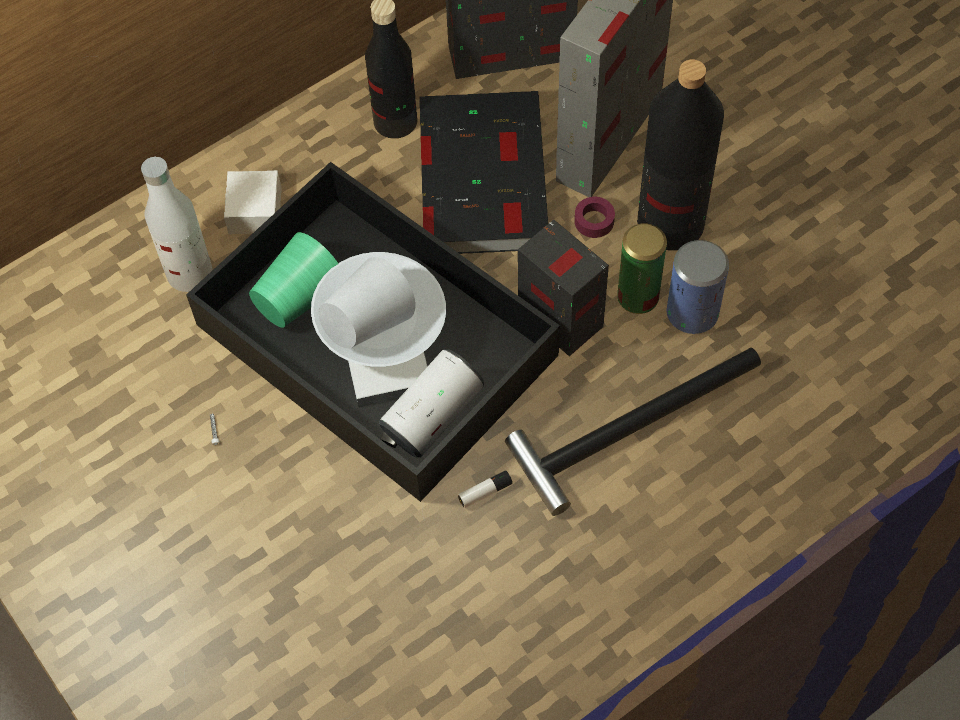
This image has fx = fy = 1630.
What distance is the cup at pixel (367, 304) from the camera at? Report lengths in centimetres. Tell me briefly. Approximately 191 centimetres.
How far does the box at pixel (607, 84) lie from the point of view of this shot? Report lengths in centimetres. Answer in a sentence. I'd say 197 centimetres.
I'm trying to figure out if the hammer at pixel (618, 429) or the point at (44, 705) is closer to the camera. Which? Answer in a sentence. The hammer at pixel (618, 429) is nearer the lens.
